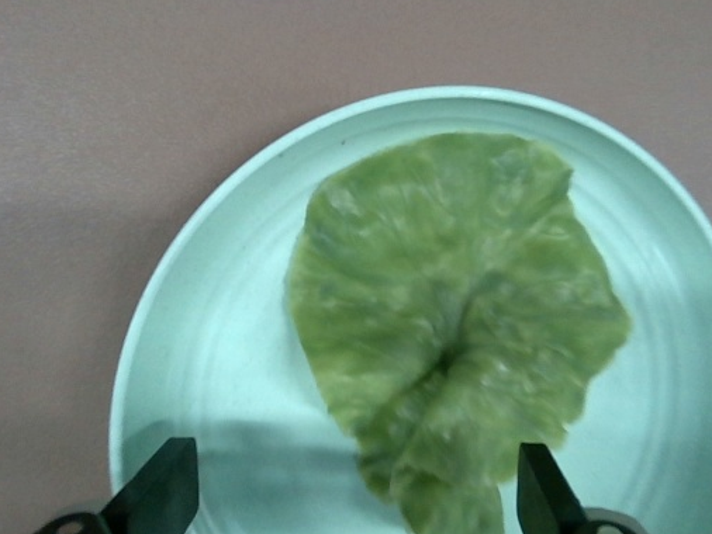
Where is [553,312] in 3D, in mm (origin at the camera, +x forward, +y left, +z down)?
(178, -66, 15)

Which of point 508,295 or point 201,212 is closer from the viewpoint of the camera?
point 201,212

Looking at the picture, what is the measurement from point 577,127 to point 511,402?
88 mm

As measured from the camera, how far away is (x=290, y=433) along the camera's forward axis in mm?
175

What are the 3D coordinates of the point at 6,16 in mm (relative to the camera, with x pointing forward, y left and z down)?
(163, 101, -72)

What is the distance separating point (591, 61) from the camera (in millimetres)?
186

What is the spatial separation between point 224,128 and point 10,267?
0.247 ft

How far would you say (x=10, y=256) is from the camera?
167mm

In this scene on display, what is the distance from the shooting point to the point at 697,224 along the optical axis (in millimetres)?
168

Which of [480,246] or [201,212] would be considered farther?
[480,246]

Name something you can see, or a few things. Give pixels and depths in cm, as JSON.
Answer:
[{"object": "green plate", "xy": [220, 342], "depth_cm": 16.8}, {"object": "lettuce", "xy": [459, 328], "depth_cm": 17.4}]

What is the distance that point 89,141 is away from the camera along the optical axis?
0.168m

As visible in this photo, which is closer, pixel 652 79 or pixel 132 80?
pixel 132 80

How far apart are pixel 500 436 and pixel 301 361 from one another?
0.067m

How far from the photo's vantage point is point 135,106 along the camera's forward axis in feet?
0.554

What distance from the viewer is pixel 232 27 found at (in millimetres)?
171

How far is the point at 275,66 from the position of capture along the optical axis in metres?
0.173
